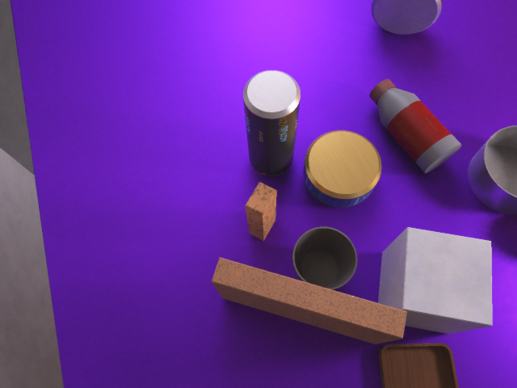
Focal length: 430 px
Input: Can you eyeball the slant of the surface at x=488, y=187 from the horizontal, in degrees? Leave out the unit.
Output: 88
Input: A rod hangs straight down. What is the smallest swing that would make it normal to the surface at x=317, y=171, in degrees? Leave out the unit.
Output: 0
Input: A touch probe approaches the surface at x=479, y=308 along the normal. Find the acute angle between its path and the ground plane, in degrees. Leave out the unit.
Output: 90
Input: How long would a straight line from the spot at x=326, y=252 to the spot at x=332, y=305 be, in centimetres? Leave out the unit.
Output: 11
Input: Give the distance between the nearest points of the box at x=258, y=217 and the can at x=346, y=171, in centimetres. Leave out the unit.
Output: 5
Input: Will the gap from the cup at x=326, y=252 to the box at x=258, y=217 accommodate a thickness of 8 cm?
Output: Nope
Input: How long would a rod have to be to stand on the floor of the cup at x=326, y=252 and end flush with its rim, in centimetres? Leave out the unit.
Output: 5
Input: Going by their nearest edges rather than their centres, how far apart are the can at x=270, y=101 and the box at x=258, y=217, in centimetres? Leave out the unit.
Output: 5
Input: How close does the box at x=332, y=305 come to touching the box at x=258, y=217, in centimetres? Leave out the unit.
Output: 5
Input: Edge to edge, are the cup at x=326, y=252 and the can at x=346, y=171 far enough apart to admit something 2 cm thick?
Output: Yep
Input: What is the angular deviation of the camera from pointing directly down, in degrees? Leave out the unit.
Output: 22
